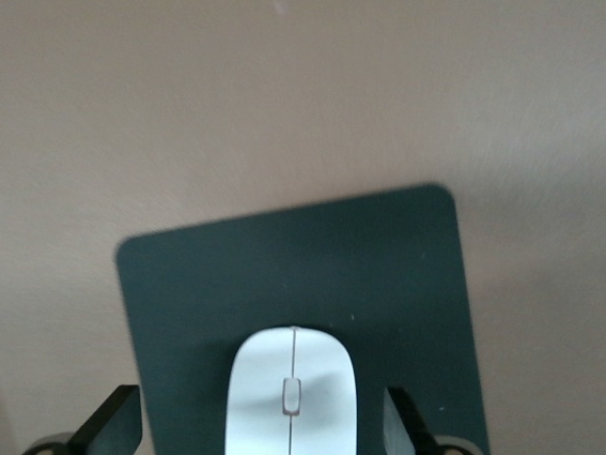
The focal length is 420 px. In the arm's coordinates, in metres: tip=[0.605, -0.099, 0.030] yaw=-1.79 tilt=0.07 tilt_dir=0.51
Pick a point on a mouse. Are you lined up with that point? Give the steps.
Mouse: at (292, 420)
Where the gripper would land: (266, 398)
Error right in the picture ≈ 0.011 m
Error up in the picture ≈ -0.010 m
Picture right, in the arm's axes = (cos(yaw), sin(yaw)) = (cos(-1.79), sin(-1.79)) = (-0.217, -0.976)
Picture up, in the arm's axes = (-sin(yaw), cos(yaw)) = (0.976, -0.217)
Move = error right · picture right + error up · picture up = 0.011 · (-0.217, -0.976) + (-0.010) · (0.976, -0.217) = (-0.012, -0.009) m
New position = tip + move = (0.605, -0.099) + (-0.012, -0.009) = (0.593, -0.108) m
Distance to move = √((-0.012)² + (-0.009)²) = 0.015 m
Lined up (within 0.02 m)? 0.015 < 0.02, so yes
